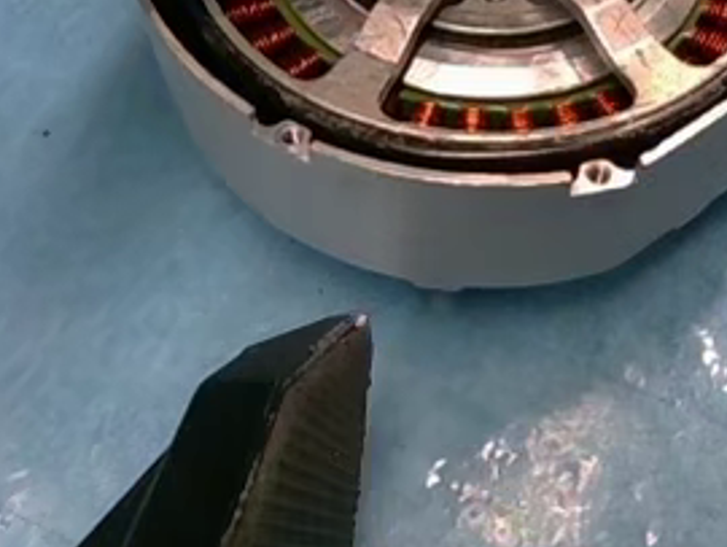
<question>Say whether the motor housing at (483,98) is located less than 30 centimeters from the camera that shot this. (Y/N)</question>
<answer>Y</answer>
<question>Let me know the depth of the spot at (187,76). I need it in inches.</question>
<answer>That's 4.7 inches.</answer>
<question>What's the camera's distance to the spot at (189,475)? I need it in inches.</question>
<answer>Maybe 3.1 inches.</answer>
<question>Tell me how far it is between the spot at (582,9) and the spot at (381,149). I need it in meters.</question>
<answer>About 0.029 meters.</answer>
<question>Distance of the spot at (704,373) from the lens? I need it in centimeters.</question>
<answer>Around 13.0 centimeters.</answer>
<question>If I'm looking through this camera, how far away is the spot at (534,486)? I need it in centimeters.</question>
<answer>Approximately 12.5 centimeters.</answer>
